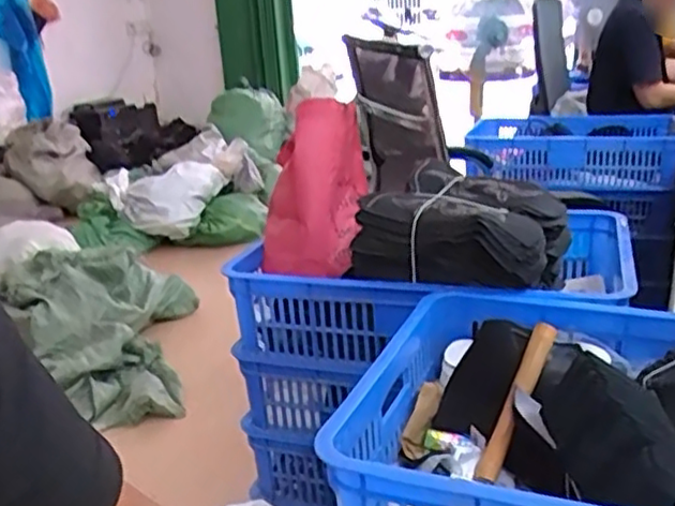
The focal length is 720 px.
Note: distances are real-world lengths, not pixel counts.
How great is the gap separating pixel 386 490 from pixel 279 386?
0.53 m

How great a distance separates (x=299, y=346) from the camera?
1.10 m

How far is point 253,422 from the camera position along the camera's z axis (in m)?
1.16

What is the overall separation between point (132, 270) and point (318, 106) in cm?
163.4

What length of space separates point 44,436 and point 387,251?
29.78 inches

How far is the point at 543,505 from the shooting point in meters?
0.56

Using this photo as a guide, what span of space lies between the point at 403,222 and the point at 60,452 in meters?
0.74

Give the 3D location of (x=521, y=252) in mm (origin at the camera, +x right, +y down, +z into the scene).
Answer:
(240, -1, 942)

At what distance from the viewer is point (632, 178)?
2.05 m

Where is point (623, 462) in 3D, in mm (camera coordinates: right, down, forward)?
(249, 182, 628)

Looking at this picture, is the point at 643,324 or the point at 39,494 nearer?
the point at 39,494

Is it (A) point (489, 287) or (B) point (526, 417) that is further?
(A) point (489, 287)

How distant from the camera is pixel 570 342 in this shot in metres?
0.91

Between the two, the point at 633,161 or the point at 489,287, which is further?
the point at 633,161

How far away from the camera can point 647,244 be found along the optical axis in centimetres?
202.7

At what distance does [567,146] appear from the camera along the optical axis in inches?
82.94

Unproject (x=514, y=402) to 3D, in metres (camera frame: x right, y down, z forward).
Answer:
(0.196, 0.165, 0.796)

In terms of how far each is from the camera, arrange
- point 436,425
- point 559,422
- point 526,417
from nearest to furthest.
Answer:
point 559,422, point 526,417, point 436,425

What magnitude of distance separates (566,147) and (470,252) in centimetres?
130.2

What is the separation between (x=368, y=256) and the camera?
1044 millimetres

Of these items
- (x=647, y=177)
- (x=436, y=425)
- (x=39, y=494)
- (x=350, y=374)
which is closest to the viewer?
(x=39, y=494)

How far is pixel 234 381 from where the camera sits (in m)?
2.89

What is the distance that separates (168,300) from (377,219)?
64.24 inches
